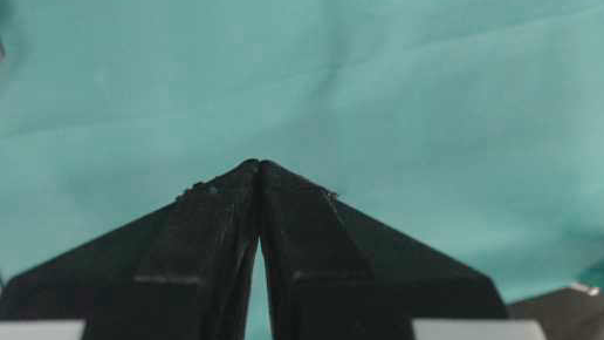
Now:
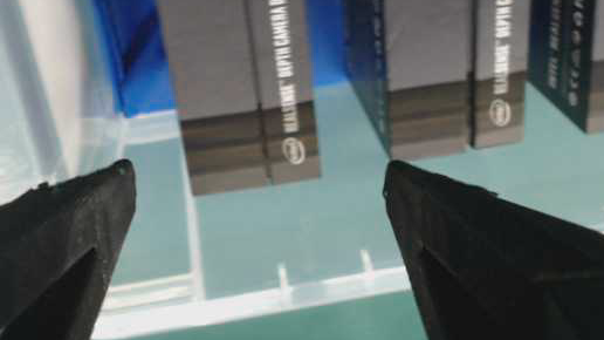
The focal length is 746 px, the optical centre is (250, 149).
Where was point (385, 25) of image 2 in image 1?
out of view
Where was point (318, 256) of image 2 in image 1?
out of view
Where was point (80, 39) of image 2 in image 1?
out of view
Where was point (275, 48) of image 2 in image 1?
out of view
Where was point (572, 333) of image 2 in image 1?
on the gripper
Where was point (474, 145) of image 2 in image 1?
out of view
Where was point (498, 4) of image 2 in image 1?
out of view
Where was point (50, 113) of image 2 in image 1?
out of view
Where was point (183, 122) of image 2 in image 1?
out of view
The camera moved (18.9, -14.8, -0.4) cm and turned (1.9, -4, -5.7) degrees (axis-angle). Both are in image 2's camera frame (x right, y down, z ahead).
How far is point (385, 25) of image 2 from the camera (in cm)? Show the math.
In image 1: out of view, so can't triangulate
Depth by eye ≈ 26.6 cm
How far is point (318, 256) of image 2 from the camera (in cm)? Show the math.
In image 1: out of view, so can't triangulate
Depth by eye ≈ 26.5 cm
